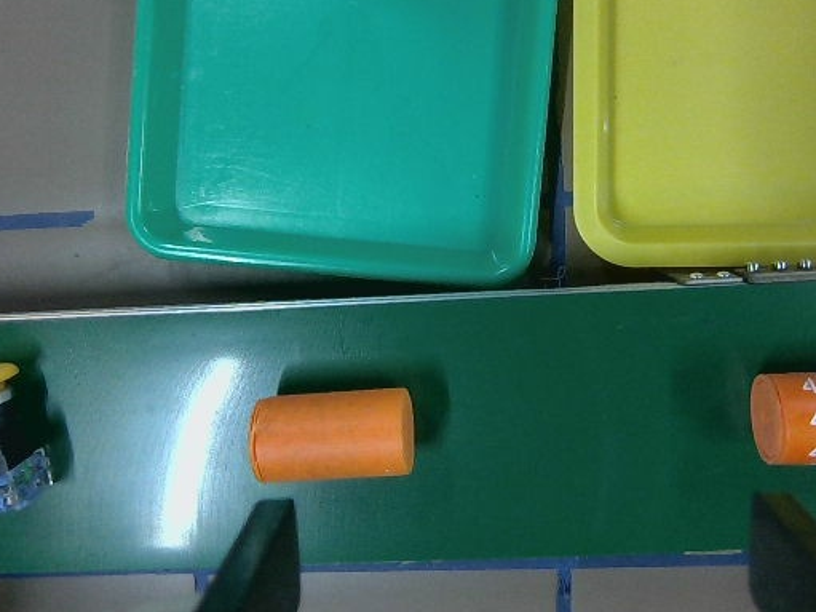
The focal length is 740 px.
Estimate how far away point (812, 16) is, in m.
0.454
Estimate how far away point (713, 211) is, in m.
0.465
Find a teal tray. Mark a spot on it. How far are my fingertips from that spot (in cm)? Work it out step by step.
Where the fingertips would meet: pixel (517, 512), depth ≈ 16.0 cm
Teal tray: pixel (348, 16), depth ≈ 46.5 cm
Ahead = object depth - fingertip depth = 46.5 - 16.0 = 30.5 cm
Right of the fingertips ≈ -8.3 cm
Down from the fingertips ≈ -20.0 cm
Straight-line distance = sqrt(ahead^2 + right^2 + down^2) = sqrt(30.5^2 + (-8.3)^2 + (-20.0)^2) = 37.4 cm
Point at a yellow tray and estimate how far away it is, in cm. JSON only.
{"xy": [773, 8], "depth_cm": 45.5}
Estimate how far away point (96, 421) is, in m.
0.422
